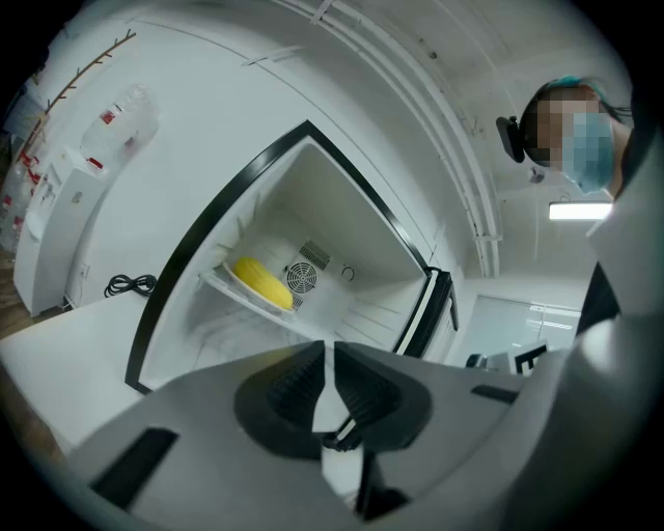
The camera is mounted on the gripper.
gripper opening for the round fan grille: 7.4 centimetres
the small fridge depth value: 36.9 centimetres
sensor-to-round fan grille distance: 39.8 centimetres
